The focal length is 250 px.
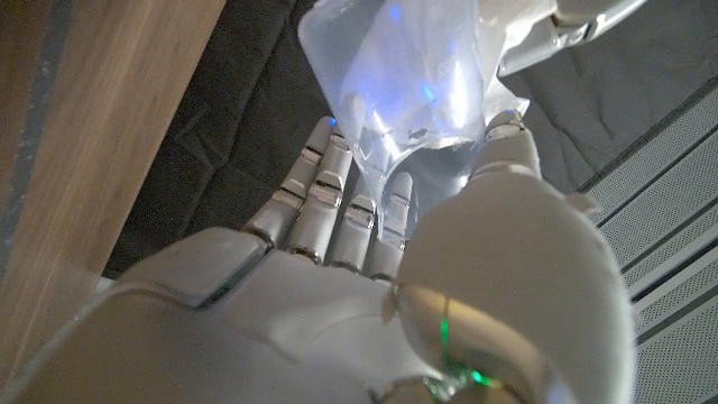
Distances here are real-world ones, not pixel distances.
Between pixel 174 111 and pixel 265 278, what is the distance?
503mm

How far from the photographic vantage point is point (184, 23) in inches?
12.34

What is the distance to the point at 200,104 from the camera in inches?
17.76

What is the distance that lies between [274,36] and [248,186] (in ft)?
0.90

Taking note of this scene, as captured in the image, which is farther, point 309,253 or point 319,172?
point 319,172

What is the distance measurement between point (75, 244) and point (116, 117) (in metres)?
0.21

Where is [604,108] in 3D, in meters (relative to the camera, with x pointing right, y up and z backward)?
(0.527, 0.208, -0.547)

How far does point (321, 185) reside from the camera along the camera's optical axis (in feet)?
0.39

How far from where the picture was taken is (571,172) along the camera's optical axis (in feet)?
2.03

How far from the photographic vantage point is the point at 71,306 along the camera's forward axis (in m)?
0.49

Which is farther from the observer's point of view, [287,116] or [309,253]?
[287,116]

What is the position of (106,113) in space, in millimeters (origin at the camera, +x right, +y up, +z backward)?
(-281, 98, -272)

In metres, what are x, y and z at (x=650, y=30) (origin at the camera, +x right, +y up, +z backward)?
(0.551, 0.320, -0.480)

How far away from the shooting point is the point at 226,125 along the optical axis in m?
0.47

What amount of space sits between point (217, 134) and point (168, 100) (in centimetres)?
9.7

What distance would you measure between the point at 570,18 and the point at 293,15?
0.41m

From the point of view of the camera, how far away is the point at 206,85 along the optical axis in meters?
0.44

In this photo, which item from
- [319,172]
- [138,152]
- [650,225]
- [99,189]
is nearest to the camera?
[319,172]

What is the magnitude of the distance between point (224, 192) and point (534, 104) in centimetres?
68.3

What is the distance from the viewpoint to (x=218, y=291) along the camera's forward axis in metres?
0.06

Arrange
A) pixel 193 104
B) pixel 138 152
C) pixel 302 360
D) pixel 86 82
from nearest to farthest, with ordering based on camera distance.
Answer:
1. pixel 302 360
2. pixel 86 82
3. pixel 138 152
4. pixel 193 104

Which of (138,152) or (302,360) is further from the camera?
(138,152)

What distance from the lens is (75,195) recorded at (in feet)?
0.99
